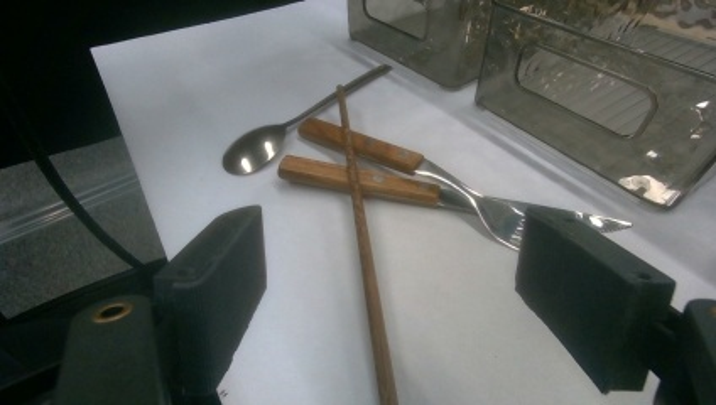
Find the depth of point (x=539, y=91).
0.237 m
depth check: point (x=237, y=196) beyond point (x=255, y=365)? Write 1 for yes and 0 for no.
1
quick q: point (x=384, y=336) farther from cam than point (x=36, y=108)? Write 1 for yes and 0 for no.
0
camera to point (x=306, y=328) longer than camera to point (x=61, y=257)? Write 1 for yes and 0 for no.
0
